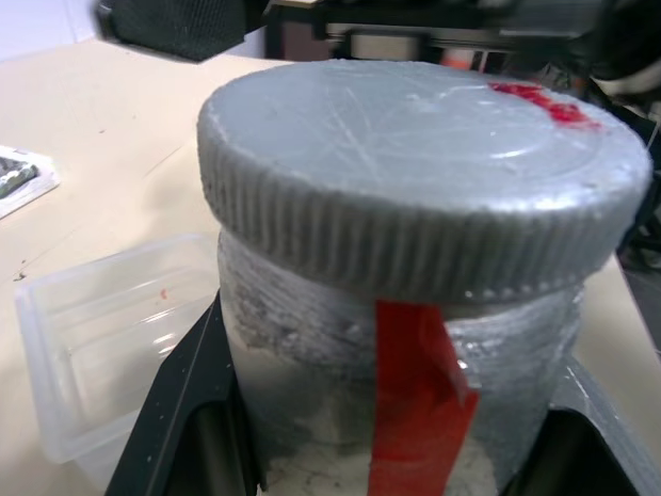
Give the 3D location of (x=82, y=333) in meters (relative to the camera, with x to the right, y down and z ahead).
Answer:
(-0.143, 0.049, 0.239)

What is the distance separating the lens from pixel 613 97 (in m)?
0.239

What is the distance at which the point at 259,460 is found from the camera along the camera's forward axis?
66 mm

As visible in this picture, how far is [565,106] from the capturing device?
63mm

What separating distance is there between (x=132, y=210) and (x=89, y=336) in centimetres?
13.0

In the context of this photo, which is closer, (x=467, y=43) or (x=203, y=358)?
(x=203, y=358)

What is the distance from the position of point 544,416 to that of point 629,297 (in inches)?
12.07

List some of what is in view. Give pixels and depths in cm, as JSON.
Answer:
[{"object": "box", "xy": [116, 334], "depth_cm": 24.1}]

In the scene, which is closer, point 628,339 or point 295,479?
point 295,479

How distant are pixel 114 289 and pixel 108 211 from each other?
99 millimetres

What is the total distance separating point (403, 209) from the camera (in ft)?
0.155

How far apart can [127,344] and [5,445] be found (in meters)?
0.069

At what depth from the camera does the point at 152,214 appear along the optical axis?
33.5cm

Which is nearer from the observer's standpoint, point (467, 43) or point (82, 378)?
point (467, 43)

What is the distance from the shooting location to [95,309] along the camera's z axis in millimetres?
253

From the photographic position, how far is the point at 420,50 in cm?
11.7

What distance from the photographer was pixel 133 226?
12.65 inches

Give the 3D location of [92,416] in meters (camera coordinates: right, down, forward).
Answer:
(-0.116, 0.082, 0.201)
